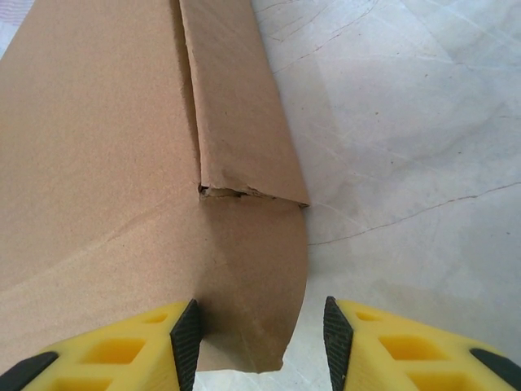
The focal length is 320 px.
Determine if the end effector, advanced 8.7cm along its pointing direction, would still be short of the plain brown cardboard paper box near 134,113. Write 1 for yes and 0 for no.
0
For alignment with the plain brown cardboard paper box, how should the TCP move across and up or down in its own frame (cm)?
Left: 4.3cm, up: 5.0cm
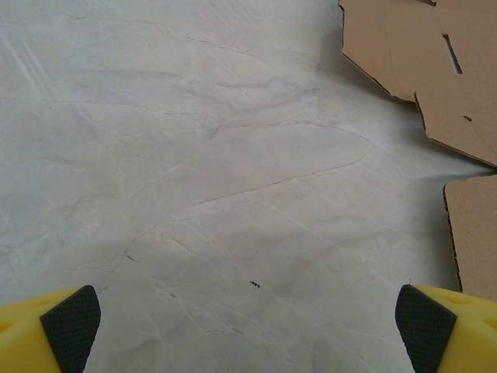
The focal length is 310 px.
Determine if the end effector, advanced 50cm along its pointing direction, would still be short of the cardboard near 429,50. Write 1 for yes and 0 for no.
0
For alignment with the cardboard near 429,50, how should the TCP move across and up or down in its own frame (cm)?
Right: 15.5cm, up: 6.4cm
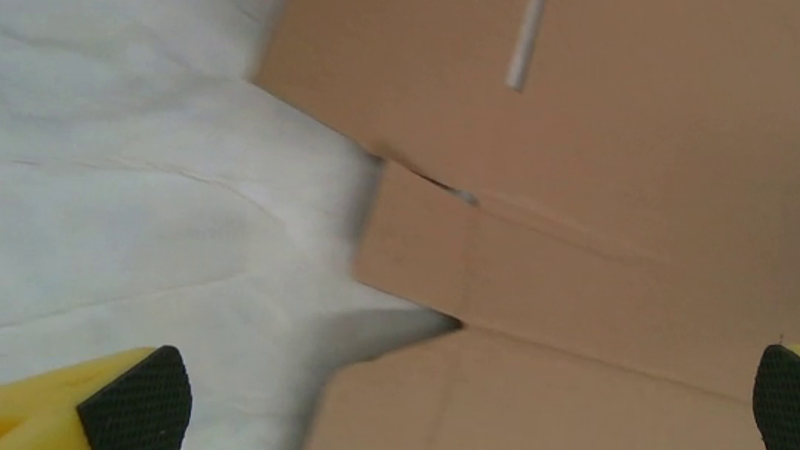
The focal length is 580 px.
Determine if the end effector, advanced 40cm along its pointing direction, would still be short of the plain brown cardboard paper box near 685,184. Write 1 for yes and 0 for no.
0
